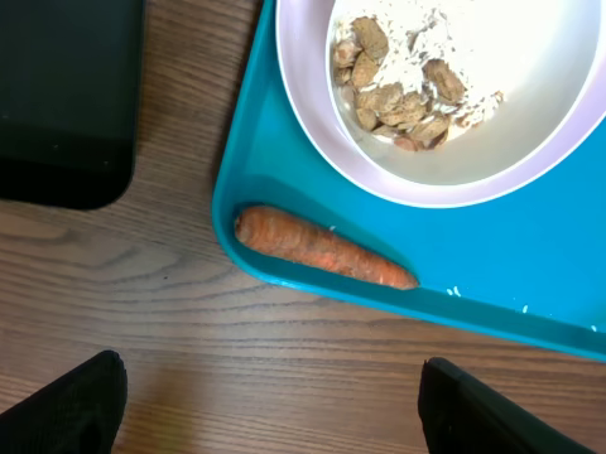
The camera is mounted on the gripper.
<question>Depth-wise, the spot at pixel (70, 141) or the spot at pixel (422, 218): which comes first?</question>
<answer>Going with the spot at pixel (70, 141).</answer>
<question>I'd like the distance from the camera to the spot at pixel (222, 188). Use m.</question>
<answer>Looks like 0.223 meters.</answer>
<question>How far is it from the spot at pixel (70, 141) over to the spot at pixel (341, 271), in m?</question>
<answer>About 0.169 meters, straight-line.</answer>
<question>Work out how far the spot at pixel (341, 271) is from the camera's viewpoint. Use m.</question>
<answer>Somewhere near 0.246 meters.</answer>
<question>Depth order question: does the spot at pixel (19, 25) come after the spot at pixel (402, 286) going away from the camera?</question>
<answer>no</answer>
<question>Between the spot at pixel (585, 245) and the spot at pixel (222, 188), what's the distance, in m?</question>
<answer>Close to 0.243 meters.</answer>
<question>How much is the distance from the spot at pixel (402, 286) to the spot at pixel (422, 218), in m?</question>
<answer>About 0.045 meters.</answer>
